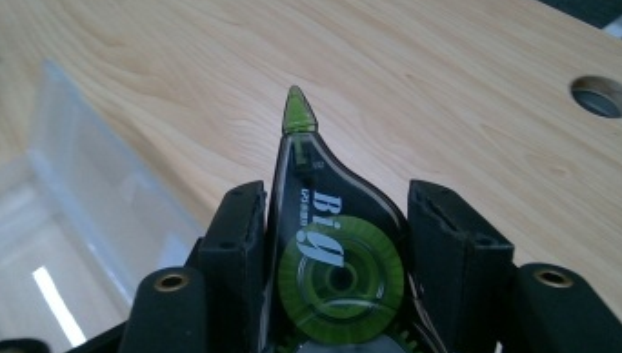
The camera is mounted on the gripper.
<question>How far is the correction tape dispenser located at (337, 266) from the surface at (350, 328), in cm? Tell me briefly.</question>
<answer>~1.3 cm</answer>
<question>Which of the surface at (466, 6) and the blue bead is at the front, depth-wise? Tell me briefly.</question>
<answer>I can't see the blue bead here.</answer>
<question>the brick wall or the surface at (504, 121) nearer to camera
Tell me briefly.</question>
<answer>The camera can't see the brick wall from here.</answer>
